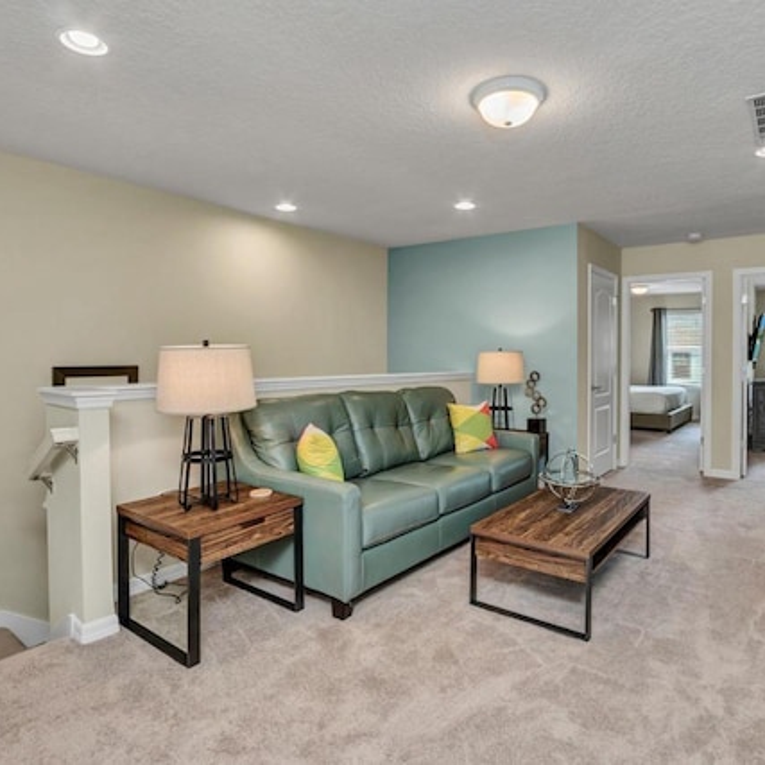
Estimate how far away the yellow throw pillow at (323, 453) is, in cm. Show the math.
Endpoints: (314, 424), (314, 477)
Actual span ~ 29.1 cm
Span in pixels = 477 - 424 = 53 px
Focal length ~ 540 px
Depth = focal length * actual span / span in pixels = 540 * 29.1 / 53 = 296.5 cm
